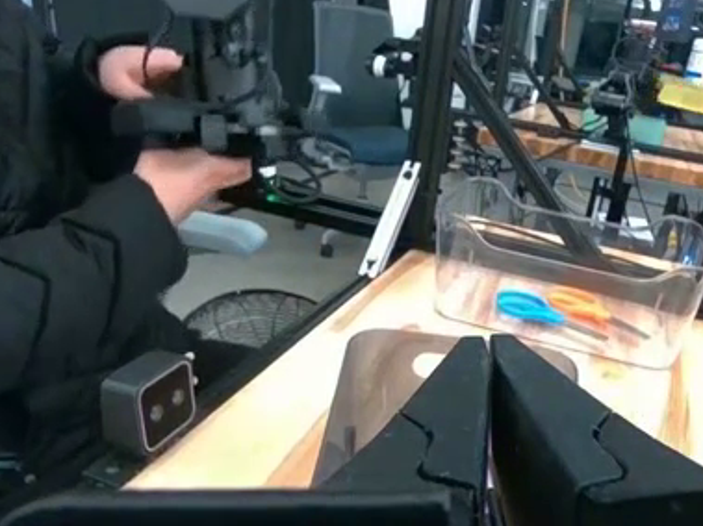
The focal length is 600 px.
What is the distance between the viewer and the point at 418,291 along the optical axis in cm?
62.7

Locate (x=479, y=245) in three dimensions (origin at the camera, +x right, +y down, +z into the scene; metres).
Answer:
(0.118, -0.016, 0.546)

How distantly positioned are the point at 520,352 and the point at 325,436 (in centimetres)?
30.2

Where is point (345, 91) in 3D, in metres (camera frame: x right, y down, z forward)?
(-0.018, -0.824, 2.950)

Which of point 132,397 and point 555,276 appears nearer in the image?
point 132,397

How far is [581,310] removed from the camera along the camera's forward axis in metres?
0.52

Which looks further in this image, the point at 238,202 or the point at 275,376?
the point at 238,202

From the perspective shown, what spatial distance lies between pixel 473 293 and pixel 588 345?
11.7cm

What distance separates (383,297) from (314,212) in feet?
0.77

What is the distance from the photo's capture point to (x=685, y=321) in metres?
0.48

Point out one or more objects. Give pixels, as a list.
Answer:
- clear box (581, 286)

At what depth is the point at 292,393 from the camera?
0.45m

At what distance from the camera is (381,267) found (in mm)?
662

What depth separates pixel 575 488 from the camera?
0.188 feet

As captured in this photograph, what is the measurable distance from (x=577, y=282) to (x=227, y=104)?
1.063 feet

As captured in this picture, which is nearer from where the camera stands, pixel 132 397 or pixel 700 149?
pixel 132 397

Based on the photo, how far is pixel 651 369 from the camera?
0.51 meters

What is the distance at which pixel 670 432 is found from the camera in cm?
42.6
